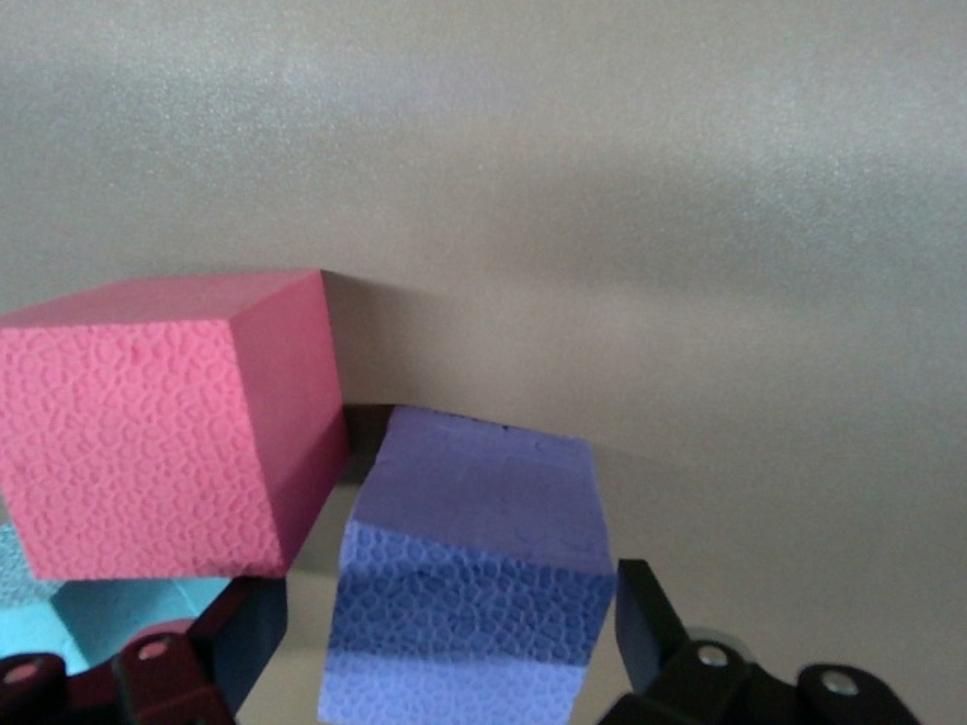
Tell me the horizontal and vertical moves to align the end effector with the red block. Report lengths in meters. Positive means right and down.
-0.054, -0.053
